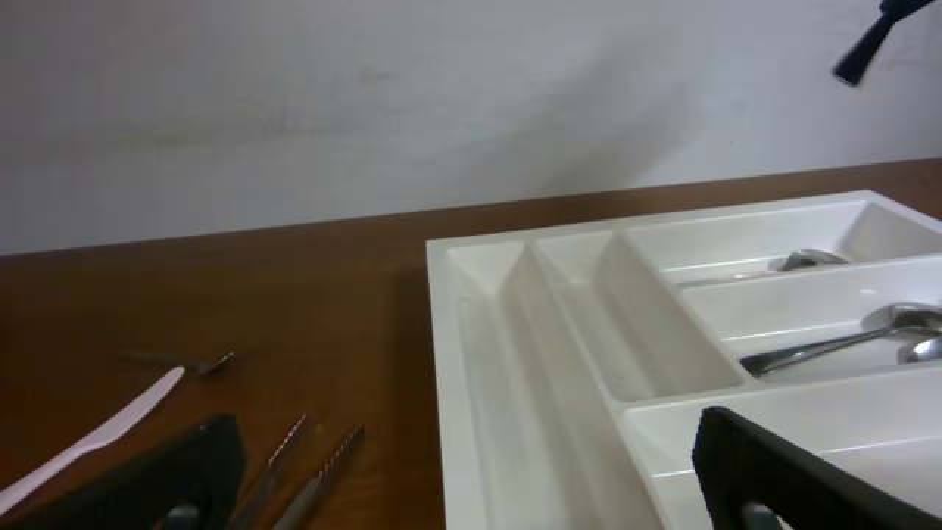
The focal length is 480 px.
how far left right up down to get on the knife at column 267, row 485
12.3 centimetres left, 17.0 centimetres down.

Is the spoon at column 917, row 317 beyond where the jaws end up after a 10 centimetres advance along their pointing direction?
Yep.

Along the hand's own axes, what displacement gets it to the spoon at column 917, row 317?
33.8 centimetres right, 12.0 centimetres down, 23.6 centimetres forward.

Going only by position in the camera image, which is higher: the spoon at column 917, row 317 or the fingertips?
The spoon at column 917, row 317.

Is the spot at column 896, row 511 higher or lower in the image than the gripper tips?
Lower.

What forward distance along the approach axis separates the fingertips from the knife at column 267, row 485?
About 12.6 centimetres.

